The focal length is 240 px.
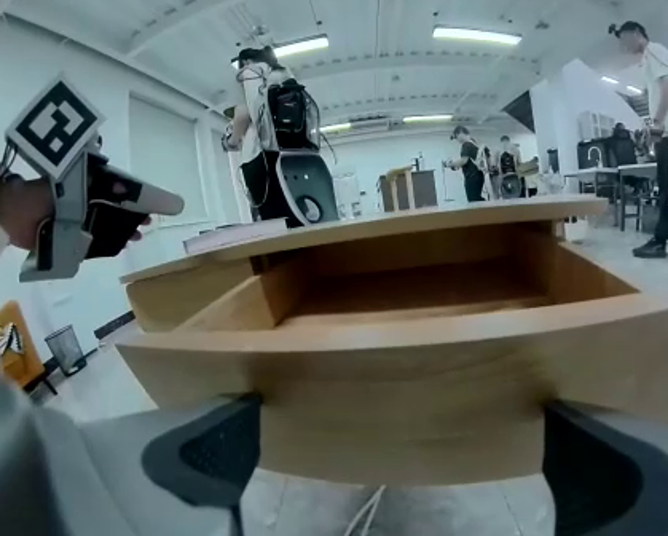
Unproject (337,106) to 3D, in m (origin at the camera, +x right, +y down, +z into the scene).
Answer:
(-0.083, -3.343, 4.605)

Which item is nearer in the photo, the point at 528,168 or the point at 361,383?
the point at 361,383

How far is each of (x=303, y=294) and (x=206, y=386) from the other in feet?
0.737

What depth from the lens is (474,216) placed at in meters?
0.176

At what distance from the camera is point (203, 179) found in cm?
376.7

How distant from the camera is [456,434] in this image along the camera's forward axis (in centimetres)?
9.2

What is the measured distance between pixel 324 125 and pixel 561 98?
4.574 m

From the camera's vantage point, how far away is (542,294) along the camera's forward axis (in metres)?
0.187

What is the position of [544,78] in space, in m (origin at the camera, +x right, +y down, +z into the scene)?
(3.241, -3.361, 2.469)

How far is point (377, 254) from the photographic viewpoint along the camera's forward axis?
0.351 metres

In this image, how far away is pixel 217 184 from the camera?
3.860 m

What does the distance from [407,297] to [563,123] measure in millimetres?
4542

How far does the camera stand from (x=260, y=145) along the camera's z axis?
110.3 cm

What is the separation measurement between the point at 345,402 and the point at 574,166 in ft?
14.744

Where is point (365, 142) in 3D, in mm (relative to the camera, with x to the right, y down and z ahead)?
(623, -2893, 5255)

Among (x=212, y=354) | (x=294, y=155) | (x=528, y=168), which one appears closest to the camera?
(x=212, y=354)

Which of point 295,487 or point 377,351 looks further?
point 295,487

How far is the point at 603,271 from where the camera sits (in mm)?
97

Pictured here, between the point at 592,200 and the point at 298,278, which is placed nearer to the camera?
the point at 592,200

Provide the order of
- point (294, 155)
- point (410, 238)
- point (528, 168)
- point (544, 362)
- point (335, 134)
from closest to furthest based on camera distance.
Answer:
point (544, 362) < point (410, 238) < point (294, 155) < point (528, 168) < point (335, 134)

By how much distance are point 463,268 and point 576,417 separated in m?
0.255

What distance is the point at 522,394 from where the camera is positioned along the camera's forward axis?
0.078 m

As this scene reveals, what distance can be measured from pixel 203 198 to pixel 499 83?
565.6cm
